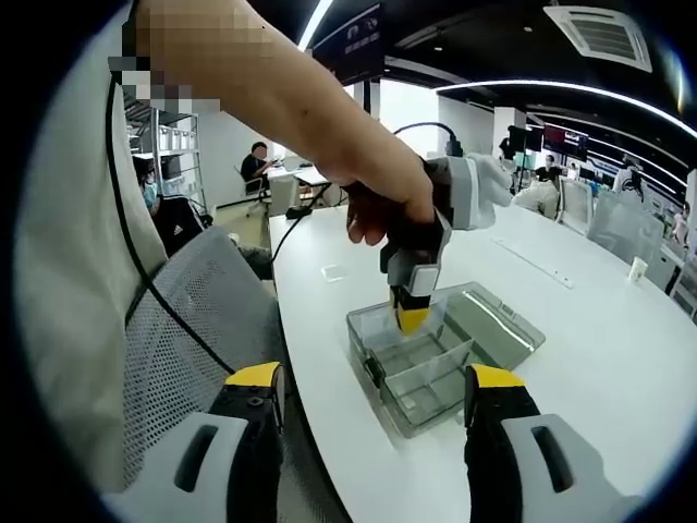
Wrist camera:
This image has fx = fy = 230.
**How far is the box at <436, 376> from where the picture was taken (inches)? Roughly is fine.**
9

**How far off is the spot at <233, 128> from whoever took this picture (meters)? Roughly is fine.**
3.16

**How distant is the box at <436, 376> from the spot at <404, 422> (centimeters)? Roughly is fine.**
8

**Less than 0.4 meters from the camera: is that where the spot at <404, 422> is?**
yep

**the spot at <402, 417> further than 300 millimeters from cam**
nope

